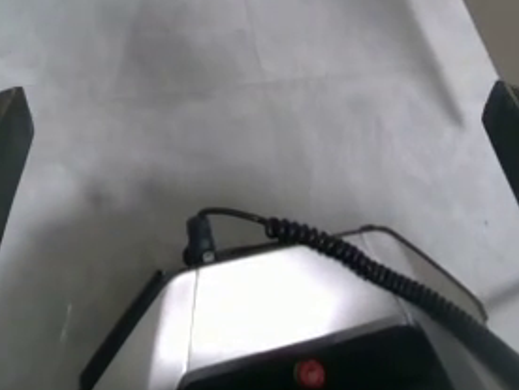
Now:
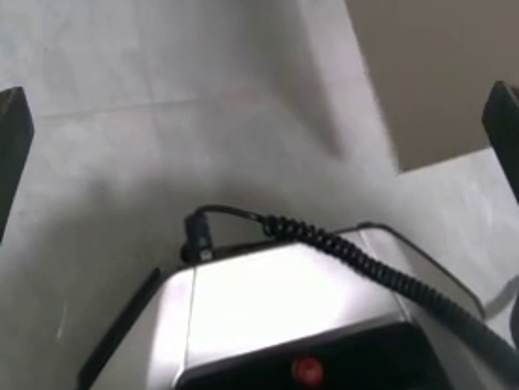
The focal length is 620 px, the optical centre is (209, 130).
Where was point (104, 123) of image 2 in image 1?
[220, 100]
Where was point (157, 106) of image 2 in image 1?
[267, 85]
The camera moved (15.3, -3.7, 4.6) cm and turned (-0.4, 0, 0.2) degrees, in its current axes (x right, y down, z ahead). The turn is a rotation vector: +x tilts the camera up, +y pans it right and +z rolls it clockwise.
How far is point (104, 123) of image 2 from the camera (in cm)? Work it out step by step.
In image 1: (220, 100)
Lens distortion: small
Corrected for the turn = (220, 100) rotated by (0.4, 0, -0.2) degrees = (220, 96)
Disparity in x = 220 − 104 = 116 px
Pixels from centre = 220 − 209 = 11 px
Depth = (focal length × move right − pixels from centre × move ahead) / disparity = (620 × 15.3 − 11 × 4.6) / 116 = (9486 − 50.6) / 116 = 9435.4 / 116 = 81.3 cm
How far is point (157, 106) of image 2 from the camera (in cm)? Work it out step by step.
In image 1: (267, 85)
Lens distortion: small
Corrected for the turn = (267, 85) rotated by (0.4, 0, -0.2) degrees = (267, 80)
Disparity in x = 267 − 157 = 110 px
Pixels from centre = 267 − 209 = 58 px
Depth = (focal length × move right − pixels from centre × move ahead) / disparity = (620 × 15.3 − 58 × 4.6) / 110 = (9486 − 266.8) / 110 = 9219.2 / 110 = 83.8 cm
